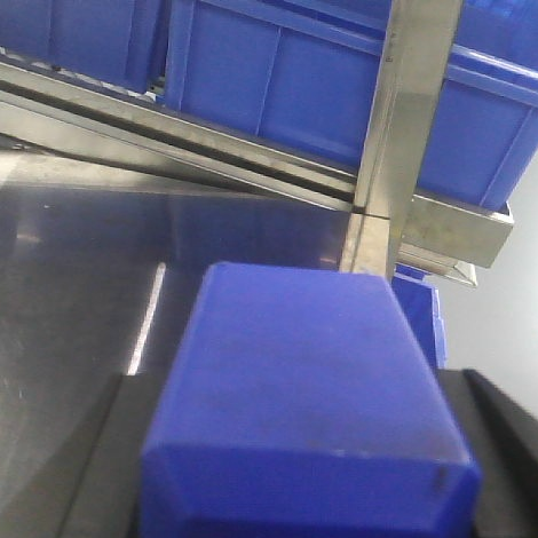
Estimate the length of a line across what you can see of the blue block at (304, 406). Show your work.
Real span ≈ 3.9 cm
Opposite edges: (158, 406), (445, 406)
Apparent span = 445 − 158 = 287 px
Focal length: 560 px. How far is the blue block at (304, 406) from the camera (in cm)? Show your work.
Distance = focal length × real span / apparent span = 560 × 3.9 / 287 = 7.6 cm
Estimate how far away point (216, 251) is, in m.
0.553
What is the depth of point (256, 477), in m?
0.068
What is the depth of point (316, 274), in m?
0.116
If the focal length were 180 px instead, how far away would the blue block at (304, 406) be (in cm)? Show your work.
Distance = focal length × real span / apparent span = 180 × 3.9 / 287 = 2.4 cm
